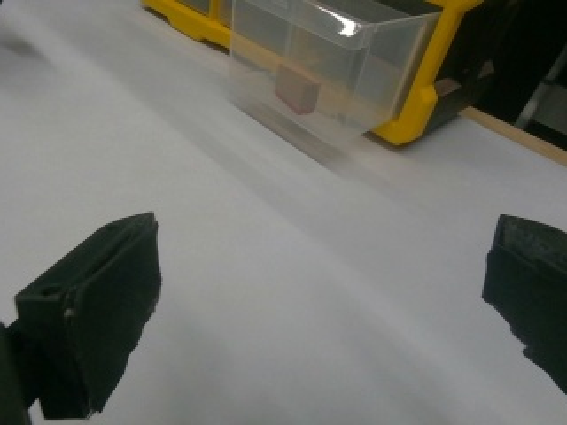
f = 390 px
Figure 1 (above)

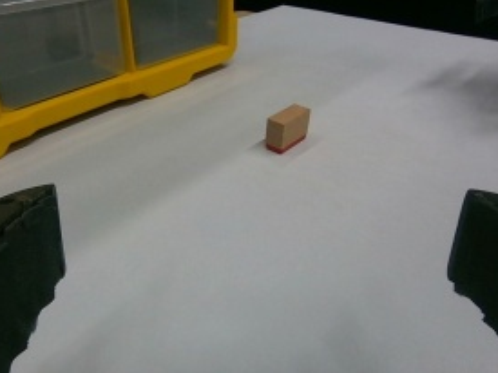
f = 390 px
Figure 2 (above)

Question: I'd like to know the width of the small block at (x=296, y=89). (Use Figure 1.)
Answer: approx. 2.3 centimetres

